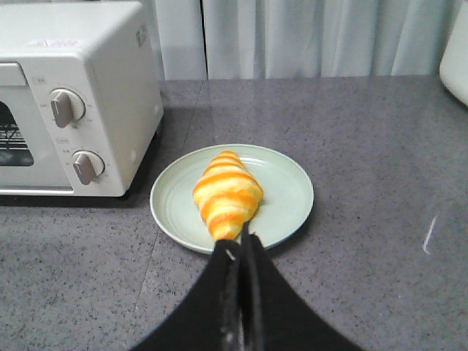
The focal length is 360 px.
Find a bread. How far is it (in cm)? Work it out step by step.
Pixel: (228, 194)
Endpoints: (201, 215), (252, 176)
Apparent span = √((252 - 201)² + (215 - 176)²) = 64 px
Physical span ≈ 7.5 cm
Depth = focal length · physical span / apparent span = 360 · 7.5 / 64 = 42.2 cm
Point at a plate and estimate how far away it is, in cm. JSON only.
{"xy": [285, 208], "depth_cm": 43.8}
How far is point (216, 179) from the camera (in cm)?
41.9
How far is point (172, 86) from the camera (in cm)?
75.4
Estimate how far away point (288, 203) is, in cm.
44.4
